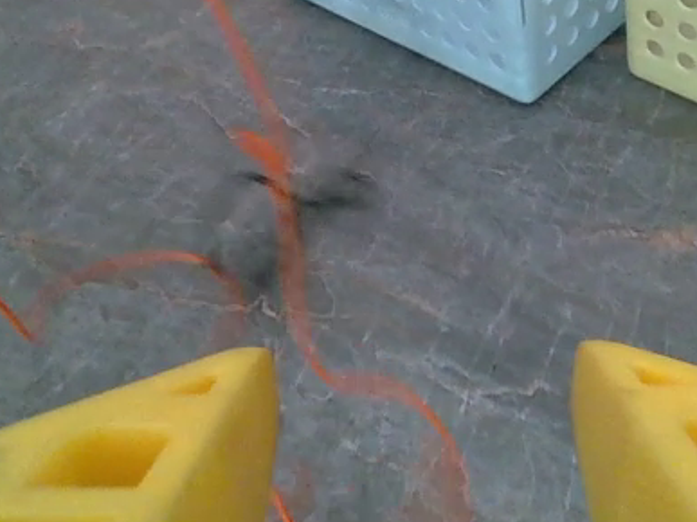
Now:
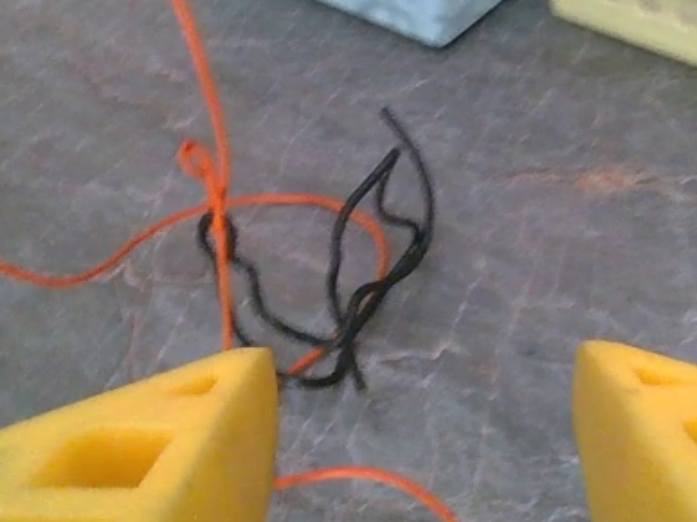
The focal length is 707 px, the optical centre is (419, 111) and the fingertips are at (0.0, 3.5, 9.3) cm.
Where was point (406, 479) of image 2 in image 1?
[511, 498]
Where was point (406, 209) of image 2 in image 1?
[500, 258]
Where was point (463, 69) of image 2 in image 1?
[548, 125]
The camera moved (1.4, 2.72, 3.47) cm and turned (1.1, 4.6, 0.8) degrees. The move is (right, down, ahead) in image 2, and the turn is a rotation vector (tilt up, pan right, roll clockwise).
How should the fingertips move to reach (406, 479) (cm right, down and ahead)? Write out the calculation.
Same point in image 1: (511, 498)
Lens distortion: small
Without the rotation = (511, 498) rotated by (-1.1, -4.6, -0.8) degrees = (460, 512)
Parallax in x = 460 - 406 = 54 px
Pixels from centre = 460 - 419 = 41 px
Depth = (focal length · move right - pixels from centre · move ahead) / parallax = (707 · 1.4 - 41 · 3.47) / 54 = (989.8 - 142.27) / 54 = 847.53 / 54 = 15.7 cm
Right of the camera = (x - centre x) · depth / focal length = (406 - 419) · 15.7 / 707 = -0.3 cm
Down from the camera = (y - centre y) · depth / focal length = (479 - 111) · 15.7 / 707 = 8.2 cm
Offset = (right, down, depth) - fingertips = (-0.3, 8.2, 15.7) - (0.0, 3.5, 9.3) = (-0.3, 4.7, 6.4) cm
Between the fingers? no
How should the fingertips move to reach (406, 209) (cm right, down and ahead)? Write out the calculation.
Same point in image 1: (500, 258)
Lens distortion: small
Without the rotation = (500, 258) rotated by (-1.1, -4.6, -0.8) degrees = (445, 271)
Parallax in y = 271 - 209 = 62 px
Pixels from centre = 271 - 111 = 160 px
Depth = (focal length · move down - pixels from centre · move ahead) / parallax = (707 · 2.72 - 160 · 3.47) / 62 = (1923.04 - 555.2) / 62 = 1367.84 / 62 = 22.1 cm
Right of the camera = (x - centre x) · depth / focal length = (406 - 419) · 22.1 / 707 = -0.4 cm
Down from the camera = (y - centre y) · depth / focal length = (209 - 111) · 22.1 / 707 = 3.1 cm
Offset = (right, down, depth) - fingertips = (-0.4, 3.1, 22.1) - (0.0, 3.5, 9.3) = (-0.4, -0.4, 12.8) cm
Between the fingers? no
